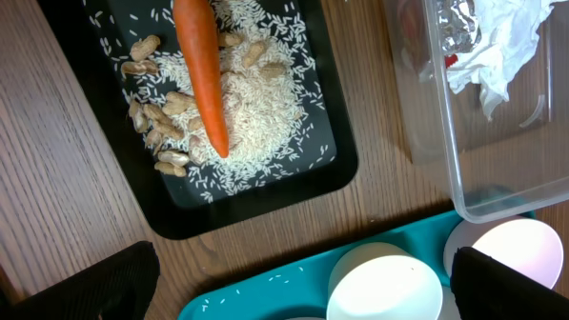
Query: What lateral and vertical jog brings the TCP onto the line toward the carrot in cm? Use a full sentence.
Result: Depth aside, aligning with the carrot needs a move of 8.3 centimeters left and 6.2 centimeters up.
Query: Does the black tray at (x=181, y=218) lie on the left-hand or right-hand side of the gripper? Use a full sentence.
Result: To center on the black tray, the arm must translate left.
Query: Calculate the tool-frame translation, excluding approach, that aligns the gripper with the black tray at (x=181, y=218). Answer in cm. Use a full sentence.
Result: It's 11.6 centimeters left and 11.2 centimeters down in the gripper's frame.
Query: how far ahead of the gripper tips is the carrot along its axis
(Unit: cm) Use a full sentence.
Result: Measured along the approach axis, the fingertips are short of the carrot by 17.7 centimeters.
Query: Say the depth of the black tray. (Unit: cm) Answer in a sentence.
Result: The camera's distance to the black tray comes out to 28.7 centimeters.
